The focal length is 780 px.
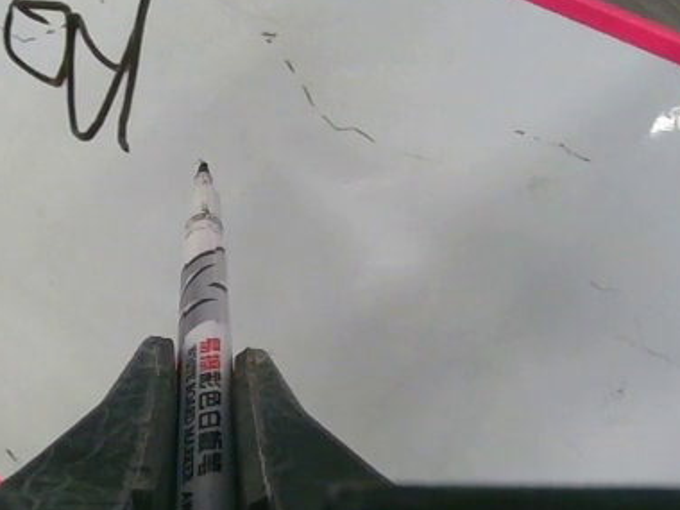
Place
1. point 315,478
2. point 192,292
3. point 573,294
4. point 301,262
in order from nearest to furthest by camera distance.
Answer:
point 315,478, point 192,292, point 573,294, point 301,262

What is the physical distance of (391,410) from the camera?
260 millimetres

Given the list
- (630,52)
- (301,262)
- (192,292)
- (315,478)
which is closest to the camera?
(315,478)

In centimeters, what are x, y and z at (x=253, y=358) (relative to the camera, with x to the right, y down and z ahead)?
(-1.5, 1.8, 13.3)

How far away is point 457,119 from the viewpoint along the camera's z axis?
209 mm

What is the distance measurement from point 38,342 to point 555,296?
0.642 feet

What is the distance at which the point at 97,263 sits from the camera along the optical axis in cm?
27.0

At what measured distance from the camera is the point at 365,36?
0.674 ft

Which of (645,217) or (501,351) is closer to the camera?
(645,217)

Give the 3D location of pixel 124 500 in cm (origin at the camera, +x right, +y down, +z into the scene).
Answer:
(-2.1, 2.4, 7.4)

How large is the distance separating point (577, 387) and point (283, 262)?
0.308 feet

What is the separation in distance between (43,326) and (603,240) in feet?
0.667

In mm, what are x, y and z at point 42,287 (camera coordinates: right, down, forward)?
(-114, 12, 283)

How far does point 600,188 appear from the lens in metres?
0.208

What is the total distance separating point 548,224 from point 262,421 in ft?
0.442

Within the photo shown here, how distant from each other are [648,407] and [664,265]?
4.5 cm

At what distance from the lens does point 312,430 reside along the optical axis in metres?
0.100

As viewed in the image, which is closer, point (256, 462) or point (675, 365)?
point (256, 462)

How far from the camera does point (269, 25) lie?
0.692 ft

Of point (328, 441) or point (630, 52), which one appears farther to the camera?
point (630, 52)

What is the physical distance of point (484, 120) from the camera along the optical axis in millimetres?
207

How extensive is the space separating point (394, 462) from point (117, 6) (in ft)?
0.569

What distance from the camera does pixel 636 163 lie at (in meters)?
0.202
